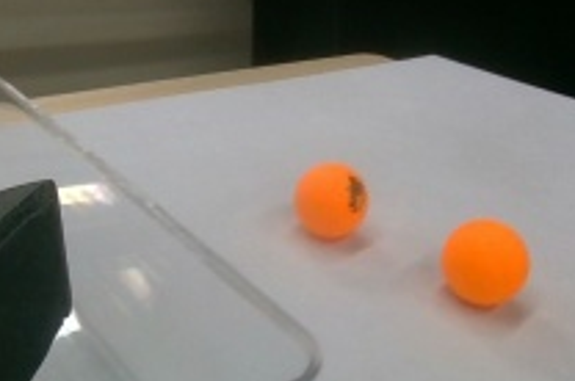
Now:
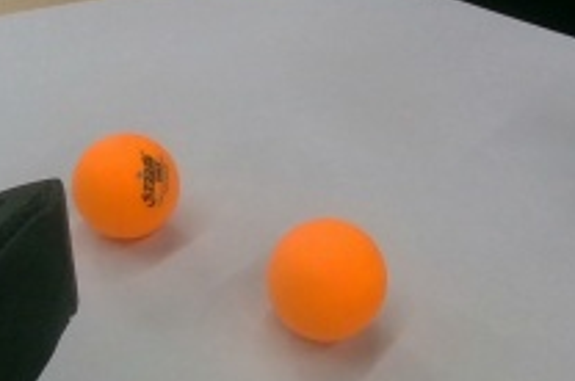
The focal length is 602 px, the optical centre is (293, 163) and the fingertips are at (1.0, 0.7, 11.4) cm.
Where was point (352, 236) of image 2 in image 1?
[506, 231]
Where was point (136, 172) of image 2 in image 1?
[344, 187]
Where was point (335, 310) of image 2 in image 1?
[495, 281]
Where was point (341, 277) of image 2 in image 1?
[498, 257]
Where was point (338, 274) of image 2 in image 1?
[496, 255]
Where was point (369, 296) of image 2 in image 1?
[521, 269]
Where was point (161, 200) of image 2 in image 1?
[360, 208]
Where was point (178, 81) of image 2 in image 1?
[337, 142]
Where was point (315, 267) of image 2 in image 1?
[482, 246]
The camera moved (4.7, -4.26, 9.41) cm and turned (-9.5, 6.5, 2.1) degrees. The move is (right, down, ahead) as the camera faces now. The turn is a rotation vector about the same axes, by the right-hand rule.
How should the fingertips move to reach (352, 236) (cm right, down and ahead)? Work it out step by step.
In image 1: (506, 231)
Lens distortion: small
Without the rotation = (506, 231) rotated by (9.5, -6.5, -2.1) degrees = (431, 124)
Parallax in y = 124 − 236 = -112 px
Pixels from centre = 124 − 163 = -39 px
Depth = (focal length × move down − pixels from centre × move ahead) ÷ parallax = (602 × (-4.26) − (-39) × 9.41) ÷ (-112) = (-2564.52 − (-366.99)) ÷ (-112) = -2197.53 ÷ (-112) = 19.6 cm
Right of the camera = (x − centre x) × depth ÷ focal length = (352 − 293) × 19.6 ÷ 602 = 1.9 cm
Down from the camera = (y − centre y) × depth ÷ focal length = (236 − 163) × 19.6 ÷ 602 = 2.4 cm
From the fingertips = (right, down, depth) − fingertips = (1.9, 2.4, 19.6) − (1.0, 0.7, 11.4) = (0.9, 1.7, 8.2) cm
Between the fingers? no
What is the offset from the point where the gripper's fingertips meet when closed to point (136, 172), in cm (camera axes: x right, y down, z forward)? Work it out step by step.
In image 1: (344, 187)
Lens distortion: small
Without the rotation = (344, 187) rotated by (9.5, -6.5, -2.1) degrees = (275, 86)
Parallax in x = 275 − 136 = 139 px
Pixels from centre = 275 − 293 = -18 px
Depth = (focal length × move right − pixels from centre × move ahead) ÷ parallax = (602 × 4.7 − (-18) × 9.41) ÷ 139 = (2829.4 − (-169.38)) ÷ 139 = 2998.78 ÷ 139 = 21.6 cm
Right of the camera = (x − centre x) × depth ÷ focal length = (136 − 293) × 21.6 ÷ 602 = -5.6 cm
Down from the camera = (y − centre y) × depth ÷ focal length = (172 − 163) × 21.6 ÷ 602 = 0.3 cm
From the fingertips = (right, down, depth) − fingertips = (-5.6, 0.3, 21.6) − (1.0, 0.7, 11.4) = (-6.6, -0.4, 10.2) cm
Between the fingers? no
